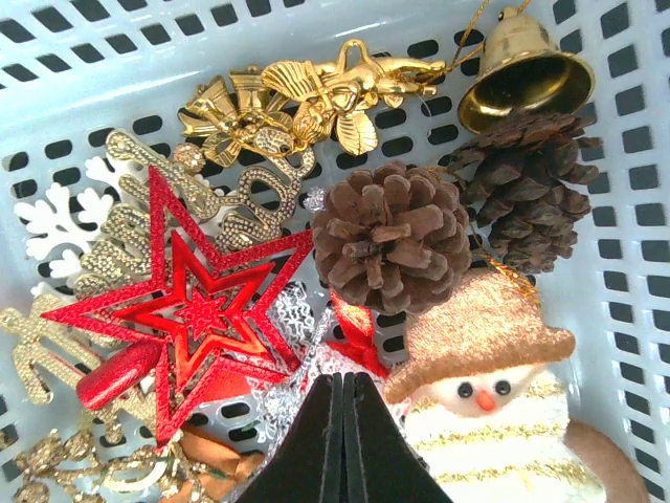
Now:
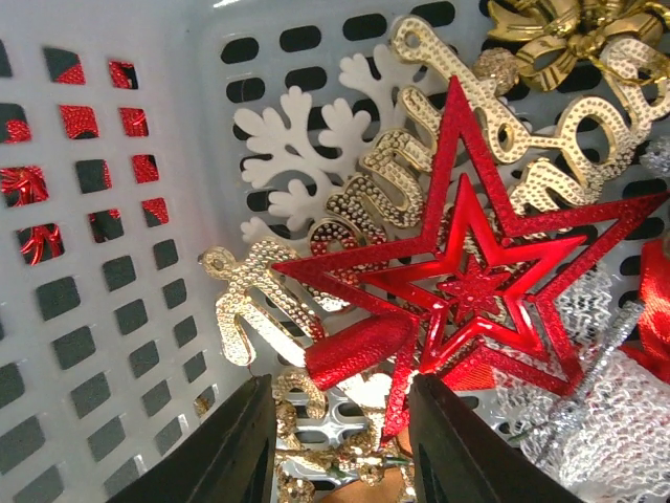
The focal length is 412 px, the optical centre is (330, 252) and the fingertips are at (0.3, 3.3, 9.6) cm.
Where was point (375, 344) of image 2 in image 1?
[132, 366]
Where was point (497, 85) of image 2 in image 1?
[188, 167]
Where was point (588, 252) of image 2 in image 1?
[280, 273]
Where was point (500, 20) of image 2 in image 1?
[187, 124]
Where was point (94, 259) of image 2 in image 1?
out of view
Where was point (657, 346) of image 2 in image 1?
[359, 340]
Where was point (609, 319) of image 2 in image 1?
[314, 322]
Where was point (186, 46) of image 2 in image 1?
out of view
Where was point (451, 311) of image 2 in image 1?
[189, 332]
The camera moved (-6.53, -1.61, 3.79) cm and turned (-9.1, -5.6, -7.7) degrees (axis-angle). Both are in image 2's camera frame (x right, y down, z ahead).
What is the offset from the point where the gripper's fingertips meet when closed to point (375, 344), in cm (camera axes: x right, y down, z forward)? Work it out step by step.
Match in image 1: (132, 366)
Lens distortion: small
Corrected for the turn = (132, 366) rotated by (9.1, 5.6, 7.7) degrees = (175, 272)
Parallax in x = 175 − 375 = -200 px
Pixels from centre = 175 − 330 = -155 px
Depth = (focal length × move right − pixels from centre × move ahead) ÷ parallax = (412 × (-6.53) − (-155) × 3.79) ÷ (-200) = (-2690.36 − (-587.45)) ÷ (-200) = -2102.91 ÷ (-200) = 10.5 cm
Right of the camera = (x − centre x) × depth ÷ focal length = (375 − 330) × 10.5 ÷ 412 = 1.1 cm
Down from the camera = (y − centre y) × depth ÷ focal length = (344 − 252) × 10.5 ÷ 412 = 2.3 cm
Offset = (right, down, depth) − fingertips = (1.1, 2.3, 10.5) − (0.3, 3.3, 9.6) = (0.8, -1.0, 0.9) cm
Would closing now pinch that exact spot? maybe
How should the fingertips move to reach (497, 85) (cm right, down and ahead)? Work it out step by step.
Match in image 1: (188, 167)
Lens distortion: small
Corrected for the turn = (188, 167) rotated by (9.1, 5.6, 7.7) degrees = (243, 83)
Parallax in x = 243 − 497 = -254 px
Pixels from centre = 243 − 330 = -87 px
Depth = (focal length × move right − pixels from centre × move ahead) ÷ parallax = (412 × (-6.53) − (-87) × 3.79) ÷ (-254) = (-2690.36 − (-329.73)) ÷ (-254) = -2360.63 ÷ (-254) = 9.3 cm
Right of the camera = (x − centre x) × depth ÷ focal length = (497 − 330) × 9.3 ÷ 412 = 3.8 cm
Down from the camera = (y − centre y) × depth ÷ focal length = (85 − 252) × 9.3 ÷ 412 = -3.8 cm
Offset = (right, down, depth) − fingertips = (3.8, -3.8, 9.3) − (0.3, 3.3, 9.6) = (3.5, -7.1, -0.3) cm
Would closing now pinch that exact spot? no
